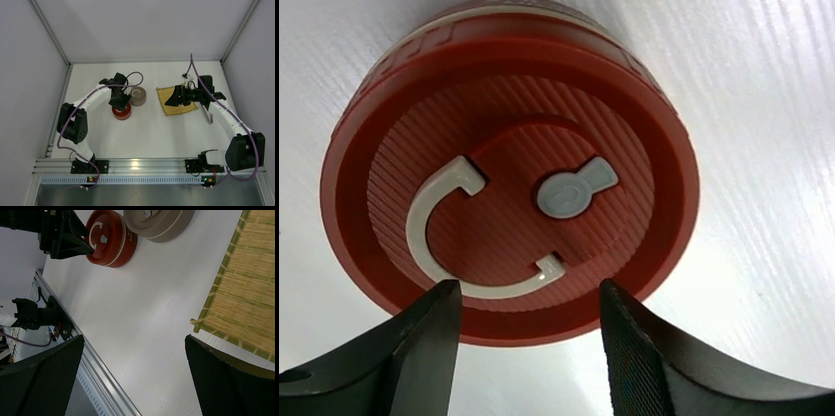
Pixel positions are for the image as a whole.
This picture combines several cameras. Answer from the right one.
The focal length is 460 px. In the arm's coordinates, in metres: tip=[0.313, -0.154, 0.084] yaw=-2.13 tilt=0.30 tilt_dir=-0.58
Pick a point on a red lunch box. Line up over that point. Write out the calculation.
Red lunch box: pixel (494, 126)
Spot straight below the gripper: (526, 276)
Gap right in the picture ~ -0.008 m
Gap up in the picture ~ 0.053 m
Picture right, in the arm's axes = (cos(yaw), sin(yaw)) = (cos(-2.13), sin(-2.13)) = (-0.531, -0.848)
Picture up, in the arm's axes = (-sin(yaw), cos(yaw)) = (0.848, -0.531)
Move = gap right * picture right + gap up * picture up = -0.008 * (-0.531, -0.848) + 0.053 * (0.848, -0.531) = (0.049, -0.021) m
New position = tip + move = (0.313, -0.154) + (0.049, -0.021) = (0.362, -0.175) m
Distance to move = sqrt(0.049**2 + (-0.021)**2) = 0.053 m
Lined up already (within 0.02 m)? 0.053 >= 0.02, so no
